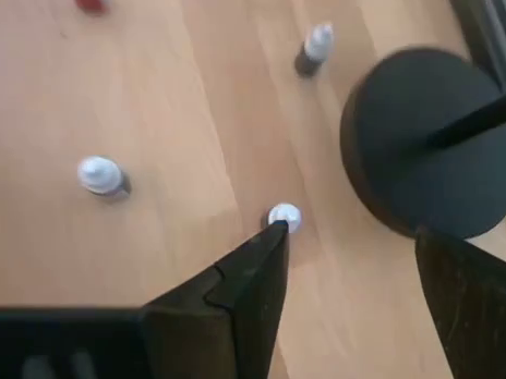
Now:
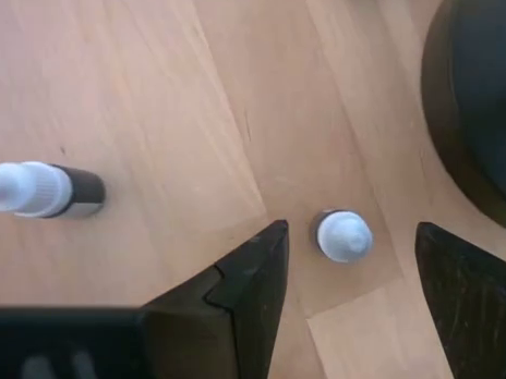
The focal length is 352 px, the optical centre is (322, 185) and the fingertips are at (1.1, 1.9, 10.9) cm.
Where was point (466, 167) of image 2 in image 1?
[365, 185]
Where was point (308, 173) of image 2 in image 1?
[266, 181]
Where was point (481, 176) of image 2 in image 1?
[373, 191]
